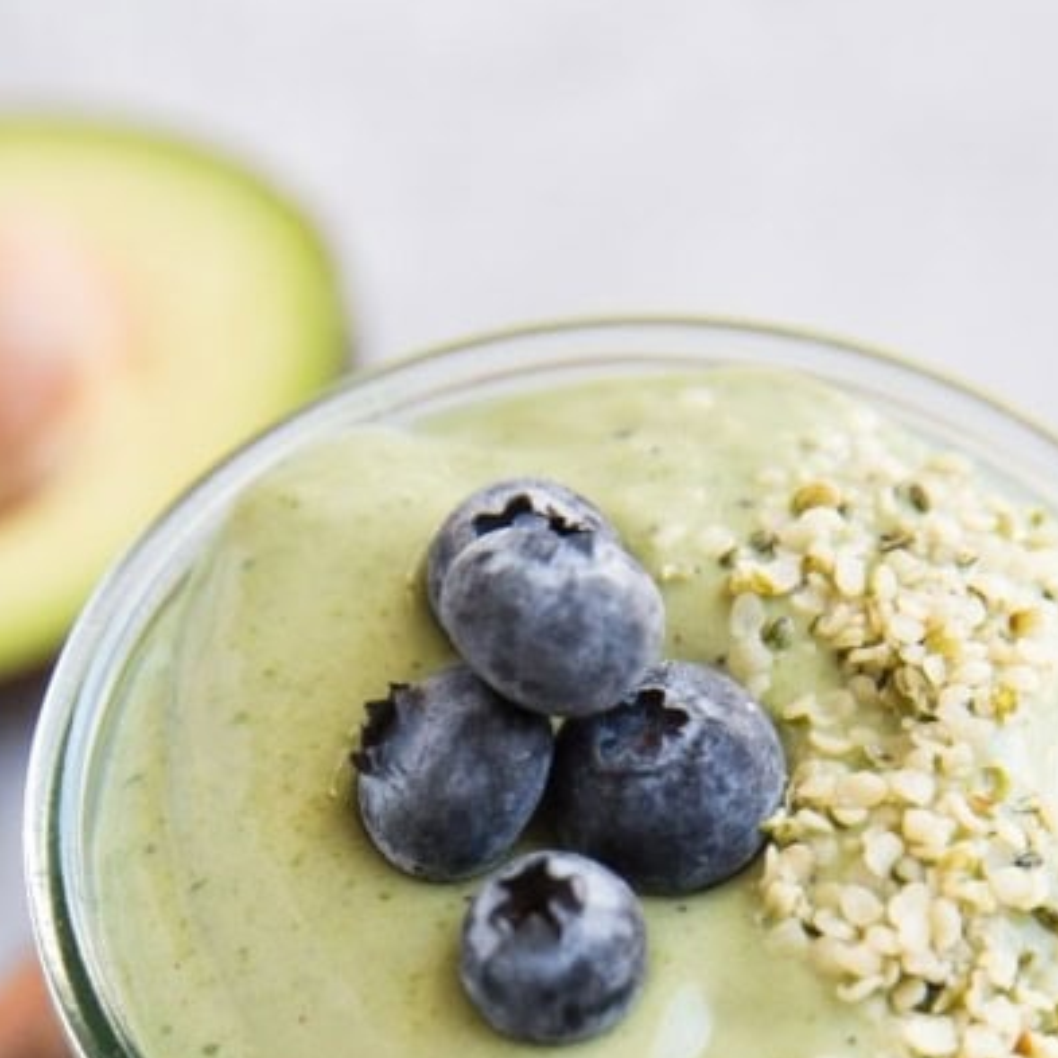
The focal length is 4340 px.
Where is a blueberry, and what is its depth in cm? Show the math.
Location: (668, 779)
Edges: (558, 835), (773, 728)
Apparent size = sqrt((773 - 558)^2 + (835 - 728)^2) = 240 px
True size ≈ 1.6 cm
Distance = focal length * true size / apparent size = 4340 * 1.6 / 240 = 28.9 cm
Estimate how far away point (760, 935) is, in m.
0.292
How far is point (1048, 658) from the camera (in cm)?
30.2
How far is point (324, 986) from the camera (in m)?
0.292
